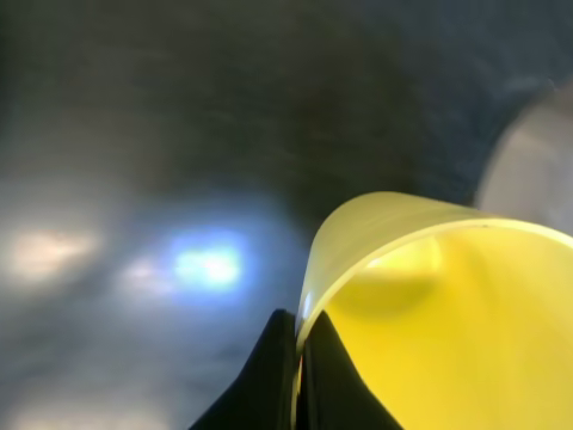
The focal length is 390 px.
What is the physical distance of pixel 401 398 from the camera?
0.131m

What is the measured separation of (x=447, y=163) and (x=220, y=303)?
13.9 cm

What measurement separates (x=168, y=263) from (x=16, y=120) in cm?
8.5

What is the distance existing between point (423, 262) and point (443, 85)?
9.3cm

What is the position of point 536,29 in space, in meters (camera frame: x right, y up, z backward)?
(0.133, 0.099, -0.206)

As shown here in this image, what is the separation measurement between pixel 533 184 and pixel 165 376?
0.223 m

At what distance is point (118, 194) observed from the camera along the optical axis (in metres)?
0.167

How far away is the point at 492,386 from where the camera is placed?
0.127 meters

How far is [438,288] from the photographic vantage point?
16.4 centimetres

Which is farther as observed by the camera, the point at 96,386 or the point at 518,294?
the point at 96,386

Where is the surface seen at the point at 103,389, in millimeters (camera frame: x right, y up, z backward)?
(-88, -84, -183)

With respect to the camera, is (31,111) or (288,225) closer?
(31,111)

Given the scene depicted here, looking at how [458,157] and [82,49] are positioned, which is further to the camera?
[458,157]

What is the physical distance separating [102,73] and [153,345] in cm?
12.5

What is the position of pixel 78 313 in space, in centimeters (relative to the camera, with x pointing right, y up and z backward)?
(-9.5, -4.5, -17.2)

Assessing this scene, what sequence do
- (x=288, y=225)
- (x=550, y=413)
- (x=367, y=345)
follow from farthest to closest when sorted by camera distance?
(x=288, y=225), (x=367, y=345), (x=550, y=413)

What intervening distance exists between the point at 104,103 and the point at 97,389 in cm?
13.3

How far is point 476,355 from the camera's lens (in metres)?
0.136

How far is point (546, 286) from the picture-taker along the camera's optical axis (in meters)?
0.118

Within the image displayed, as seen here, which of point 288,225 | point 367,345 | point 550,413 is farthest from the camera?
point 288,225

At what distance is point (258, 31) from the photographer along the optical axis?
0.551 ft

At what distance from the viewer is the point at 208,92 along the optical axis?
0.550 ft

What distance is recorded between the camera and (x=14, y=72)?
0.147m
